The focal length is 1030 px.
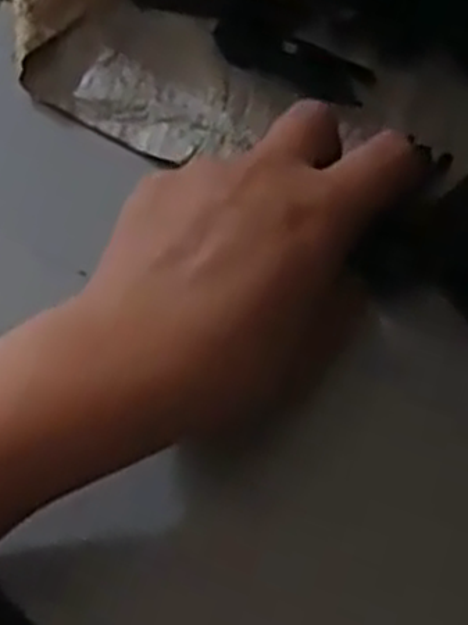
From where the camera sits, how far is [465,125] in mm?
414

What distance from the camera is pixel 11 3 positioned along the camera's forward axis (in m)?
0.406

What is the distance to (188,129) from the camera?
1.334 ft

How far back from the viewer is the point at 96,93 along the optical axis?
40.7 cm

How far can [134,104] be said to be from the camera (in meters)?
0.408

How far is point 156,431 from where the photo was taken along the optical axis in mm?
302

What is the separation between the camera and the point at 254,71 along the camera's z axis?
1.366 ft

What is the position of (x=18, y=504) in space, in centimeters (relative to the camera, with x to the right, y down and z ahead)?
(-5.9, 5.2, 29.2)

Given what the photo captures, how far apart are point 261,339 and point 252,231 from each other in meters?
0.033

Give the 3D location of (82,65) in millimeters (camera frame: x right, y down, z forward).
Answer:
(-62, -100, 410)

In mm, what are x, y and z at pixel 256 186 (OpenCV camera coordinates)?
(7, -39, 320)

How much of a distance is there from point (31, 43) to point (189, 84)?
65mm

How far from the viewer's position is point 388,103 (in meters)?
0.413

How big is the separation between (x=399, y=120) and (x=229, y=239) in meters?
0.133

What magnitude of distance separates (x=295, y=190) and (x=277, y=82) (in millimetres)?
112

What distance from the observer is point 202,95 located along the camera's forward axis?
16.26 inches
